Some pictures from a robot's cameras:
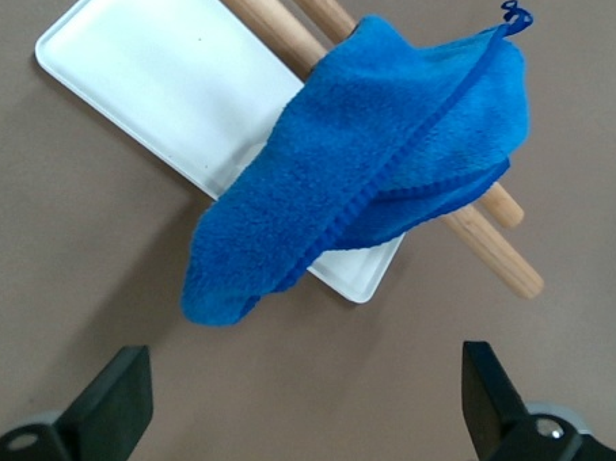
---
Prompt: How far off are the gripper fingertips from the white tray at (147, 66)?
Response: roughly 7.5 inches

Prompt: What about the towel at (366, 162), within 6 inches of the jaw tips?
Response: yes

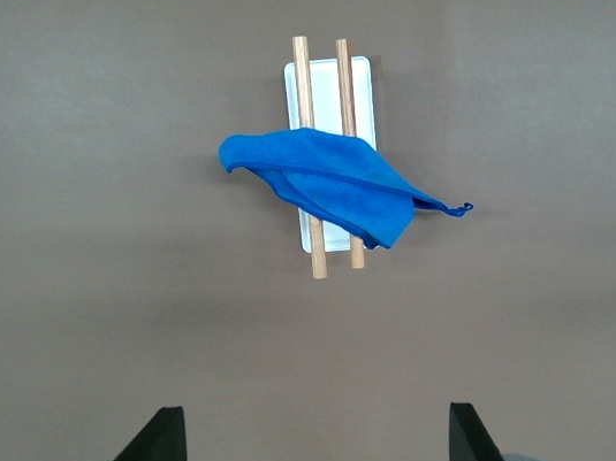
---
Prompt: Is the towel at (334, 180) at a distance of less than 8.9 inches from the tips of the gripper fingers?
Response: no

